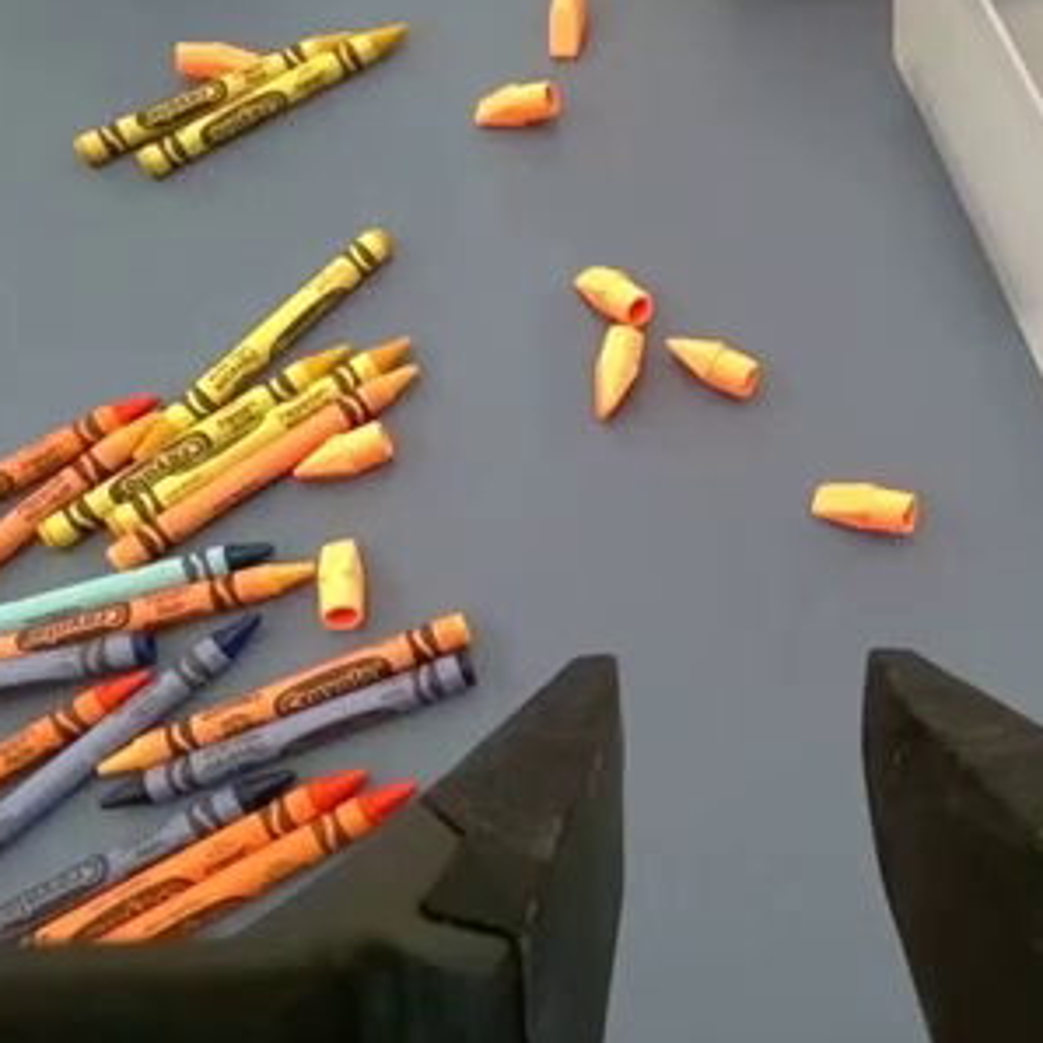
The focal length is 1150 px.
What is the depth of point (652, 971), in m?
0.244
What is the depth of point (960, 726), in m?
0.086
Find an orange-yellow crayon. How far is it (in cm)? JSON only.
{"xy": [390, 656], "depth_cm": 27.1}
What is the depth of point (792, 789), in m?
0.258
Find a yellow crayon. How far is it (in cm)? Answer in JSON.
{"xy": [365, 47], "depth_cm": 35.4}
